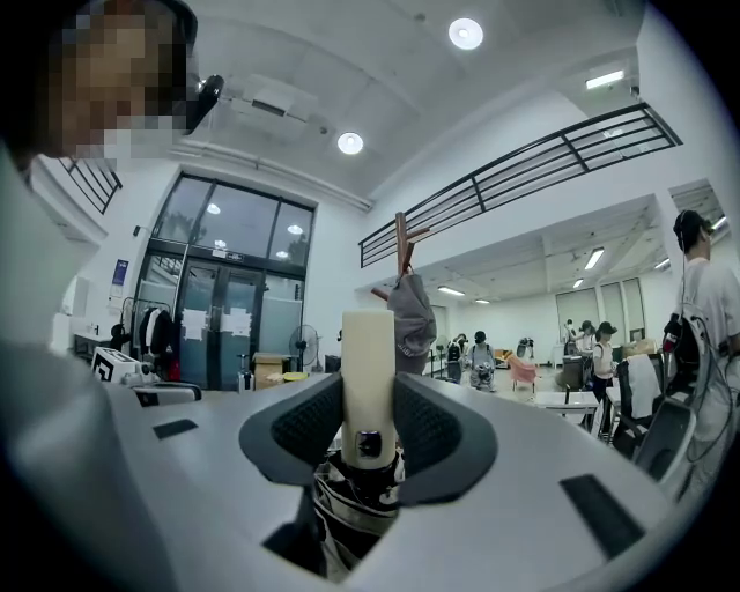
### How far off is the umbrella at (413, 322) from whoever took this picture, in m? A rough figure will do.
0.4 m.

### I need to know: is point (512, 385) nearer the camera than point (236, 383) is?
Nope.

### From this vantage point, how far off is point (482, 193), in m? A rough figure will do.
2.1 m.

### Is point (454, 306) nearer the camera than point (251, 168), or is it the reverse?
Point (251, 168).

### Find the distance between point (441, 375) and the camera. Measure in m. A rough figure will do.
5.1 m.

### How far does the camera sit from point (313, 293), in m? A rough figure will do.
3.6 m.

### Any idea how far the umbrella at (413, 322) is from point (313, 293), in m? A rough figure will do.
3.5 m.

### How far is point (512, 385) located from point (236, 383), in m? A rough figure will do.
6.3 m.

